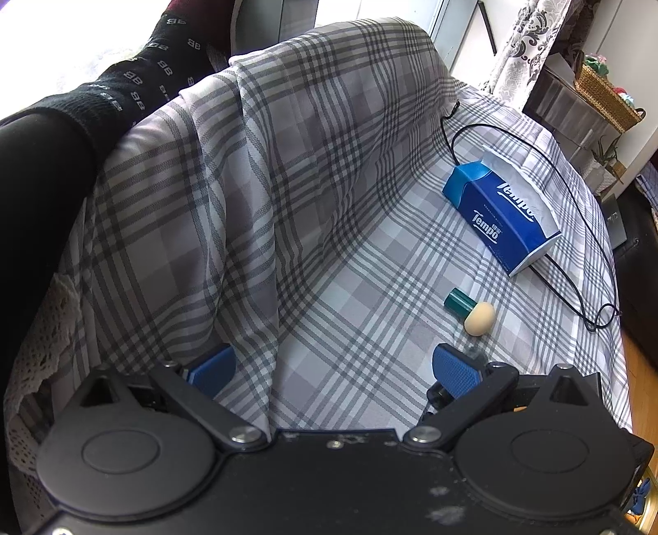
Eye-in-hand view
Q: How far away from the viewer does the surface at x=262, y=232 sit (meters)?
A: 0.201
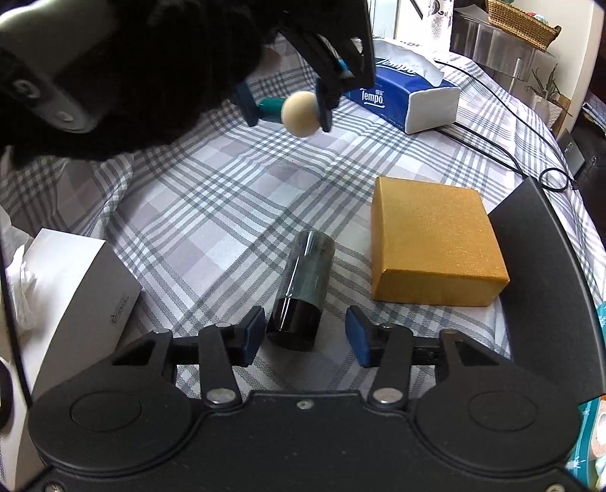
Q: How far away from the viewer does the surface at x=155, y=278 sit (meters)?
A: 0.183
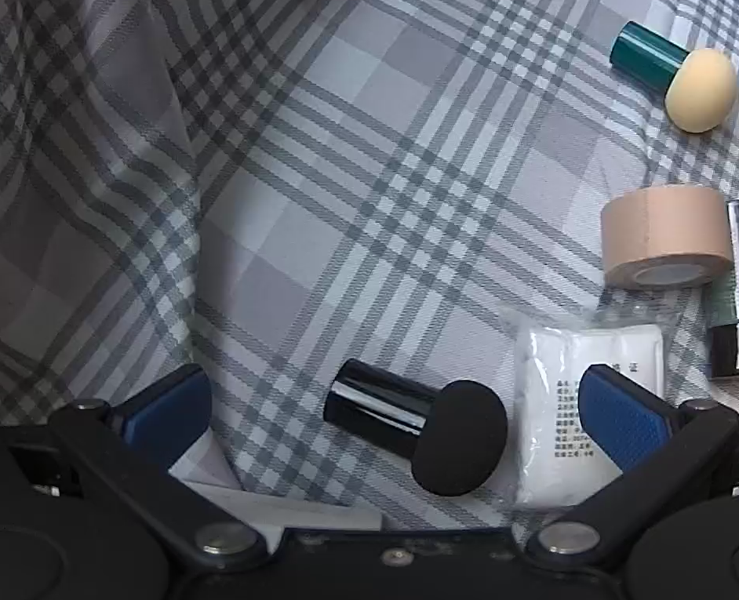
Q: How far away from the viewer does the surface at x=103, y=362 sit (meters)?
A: 0.198
